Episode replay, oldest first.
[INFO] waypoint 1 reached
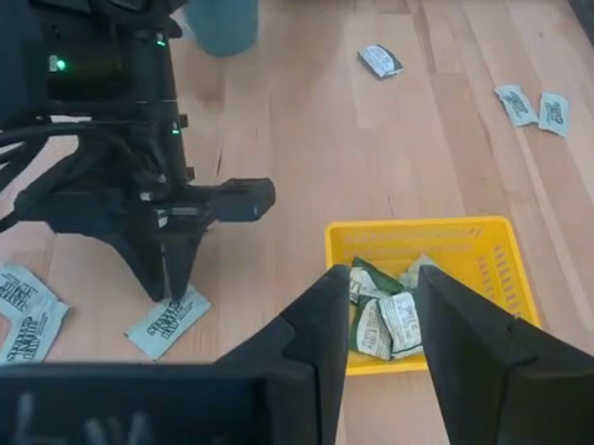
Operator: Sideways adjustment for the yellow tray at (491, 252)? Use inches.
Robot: right: 4.6
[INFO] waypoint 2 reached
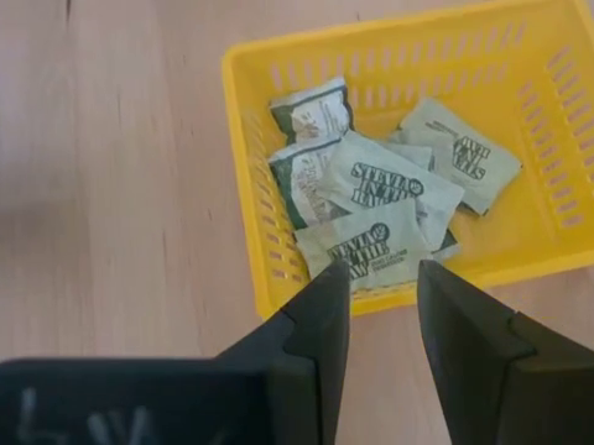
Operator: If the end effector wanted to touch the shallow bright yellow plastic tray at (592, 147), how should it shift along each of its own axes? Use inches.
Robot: right: 3.7, up: 1.0 and forward: 2.9
